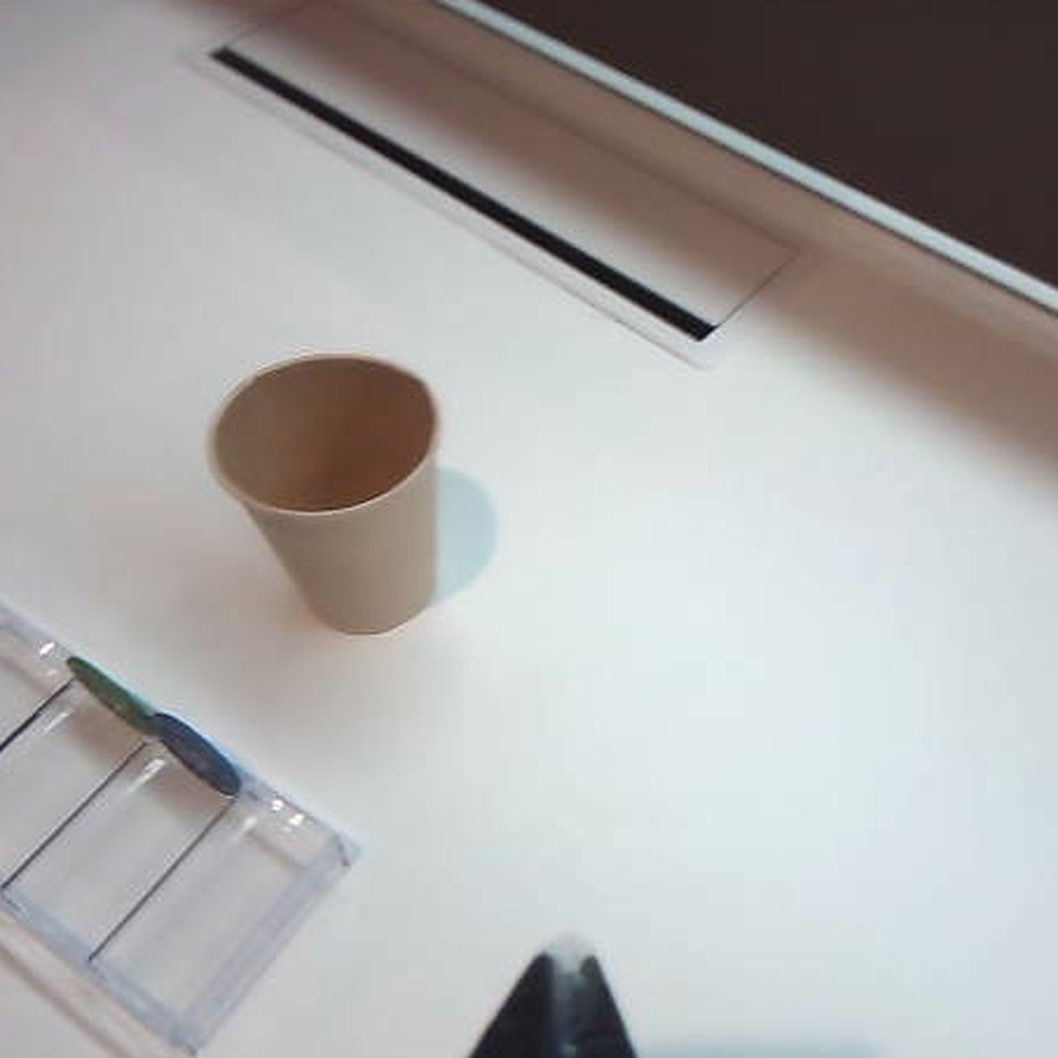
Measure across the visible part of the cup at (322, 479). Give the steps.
Real size ≈ 10.0 cm
Opposite edges: (320, 616), (324, 356)
Size in the image = √((324 - 320)² + (616 - 356)²) = 260 px
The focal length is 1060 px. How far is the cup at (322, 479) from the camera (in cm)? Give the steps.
Distance from the camera = focal length × real size / size in the image = 1060 × 10.0 / 260 = 40.8 cm
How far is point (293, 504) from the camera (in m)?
0.413
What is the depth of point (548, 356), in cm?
52.0
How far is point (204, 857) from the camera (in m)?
0.365
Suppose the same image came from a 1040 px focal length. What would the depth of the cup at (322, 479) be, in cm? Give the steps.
Distance from the camera = focal length × real size / size in the image = 1040 × 10.0 / 260 = 40.0 cm
